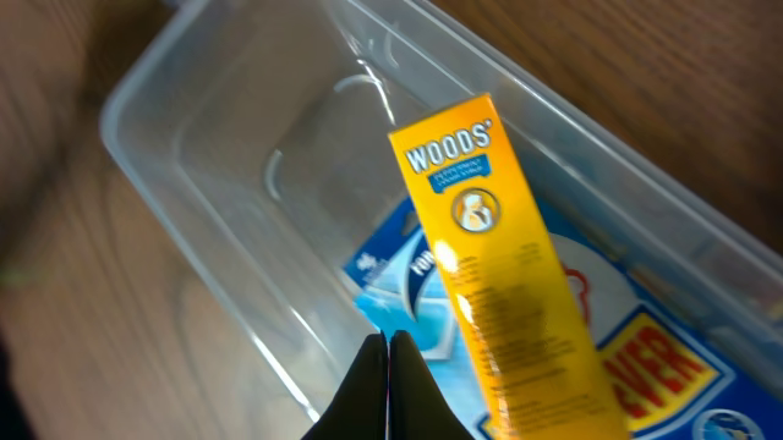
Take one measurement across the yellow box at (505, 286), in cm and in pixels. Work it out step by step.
Real span ≈ 3.8 cm
Endpoints: (454, 308), (560, 264)
Span in the image = √((560 − 454)² + (308 − 264)²) = 115 px
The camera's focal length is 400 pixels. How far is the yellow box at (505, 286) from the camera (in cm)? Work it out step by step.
Depth = focal length × real span / span in the image = 400 × 3.8 / 115 = 13.2 cm
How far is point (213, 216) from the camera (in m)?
0.273
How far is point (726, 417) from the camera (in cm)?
15.4
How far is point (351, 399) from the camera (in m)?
0.063
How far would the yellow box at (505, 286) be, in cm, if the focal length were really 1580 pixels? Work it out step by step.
Depth = focal length × real span / span in the image = 1580 × 3.8 / 115 = 52.2 cm
